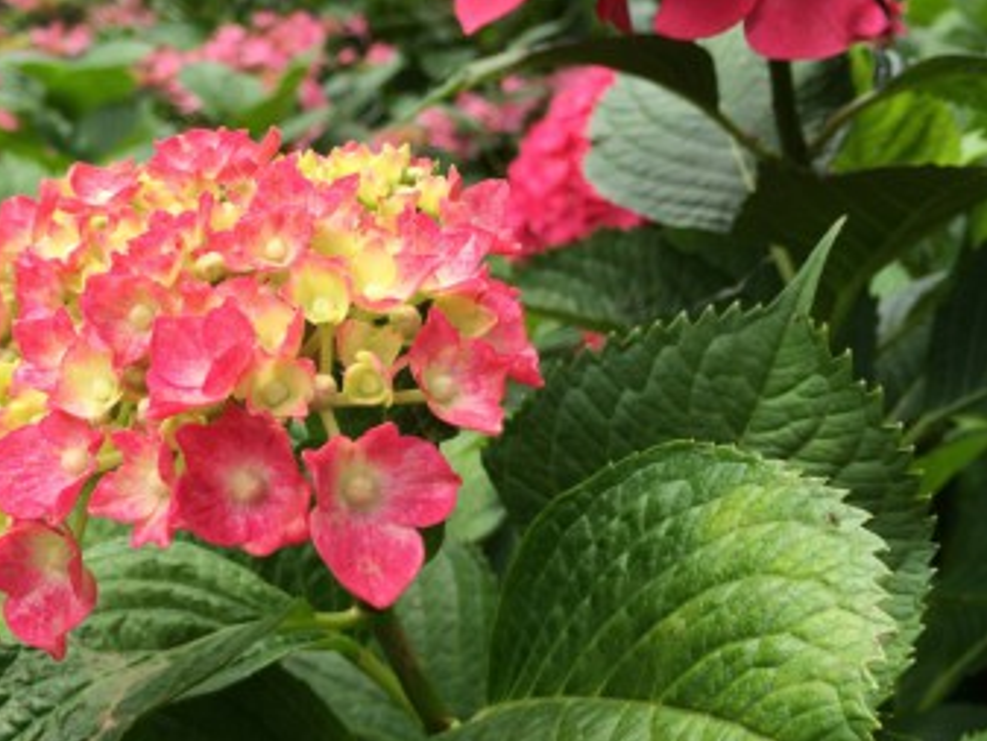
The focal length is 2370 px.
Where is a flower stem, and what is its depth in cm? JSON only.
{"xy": [411, 672], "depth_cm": 47.6}
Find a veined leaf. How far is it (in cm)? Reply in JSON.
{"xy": [727, 408], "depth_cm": 45.3}
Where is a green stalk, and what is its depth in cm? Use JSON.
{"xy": [786, 112], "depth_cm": 58.3}
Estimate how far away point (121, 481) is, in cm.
41.9
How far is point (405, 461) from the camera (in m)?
0.418
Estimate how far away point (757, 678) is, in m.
0.392
